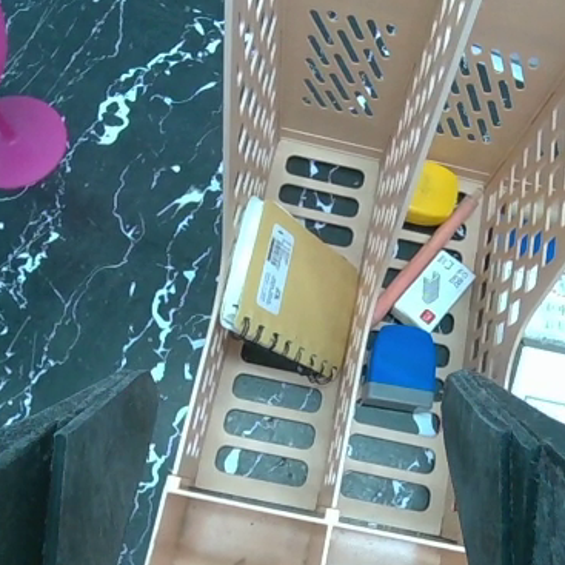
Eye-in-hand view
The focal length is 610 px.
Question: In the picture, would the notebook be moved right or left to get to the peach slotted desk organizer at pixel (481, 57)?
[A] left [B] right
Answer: B

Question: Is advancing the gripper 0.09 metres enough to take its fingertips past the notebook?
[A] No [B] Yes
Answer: A

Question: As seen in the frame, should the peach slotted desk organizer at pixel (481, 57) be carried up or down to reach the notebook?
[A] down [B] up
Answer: A

